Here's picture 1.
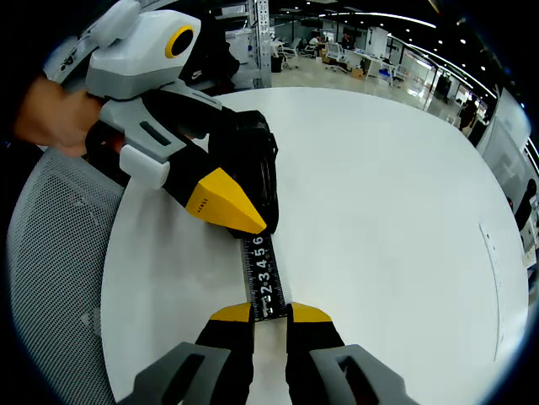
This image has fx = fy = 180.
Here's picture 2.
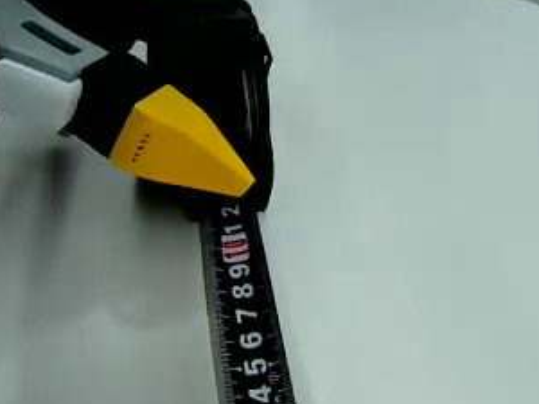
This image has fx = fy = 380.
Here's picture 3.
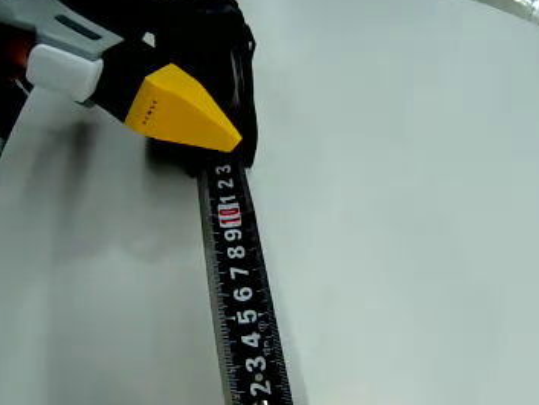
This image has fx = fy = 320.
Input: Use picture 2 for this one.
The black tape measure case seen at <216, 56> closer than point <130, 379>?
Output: no
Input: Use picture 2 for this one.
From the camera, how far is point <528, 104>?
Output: 8.7 in from the camera.
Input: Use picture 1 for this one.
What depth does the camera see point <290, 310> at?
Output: Close to 3.7 in.
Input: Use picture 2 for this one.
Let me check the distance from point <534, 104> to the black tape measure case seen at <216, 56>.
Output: I get 8.6 in.
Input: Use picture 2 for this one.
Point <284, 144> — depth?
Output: I'd estimate 7.7 in.
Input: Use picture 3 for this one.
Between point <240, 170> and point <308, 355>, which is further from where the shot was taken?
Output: Probably point <240, 170>.
